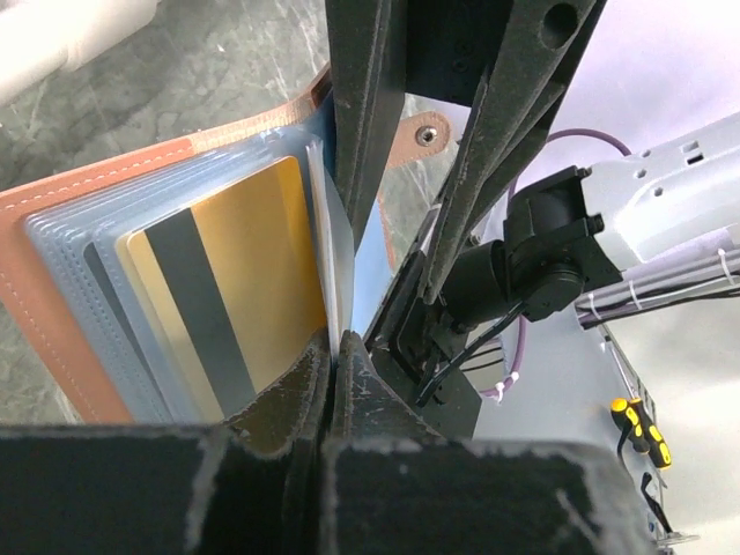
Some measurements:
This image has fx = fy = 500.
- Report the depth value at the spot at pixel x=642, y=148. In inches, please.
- 23.0 inches.
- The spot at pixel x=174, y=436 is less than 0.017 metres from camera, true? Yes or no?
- No.
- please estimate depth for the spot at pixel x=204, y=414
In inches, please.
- 5.8 inches.
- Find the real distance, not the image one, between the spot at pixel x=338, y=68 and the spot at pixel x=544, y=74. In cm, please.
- 5.3 centimetres.
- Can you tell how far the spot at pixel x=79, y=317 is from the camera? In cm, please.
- 12.3 centimetres.
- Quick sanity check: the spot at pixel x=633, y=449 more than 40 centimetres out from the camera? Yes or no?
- Yes.
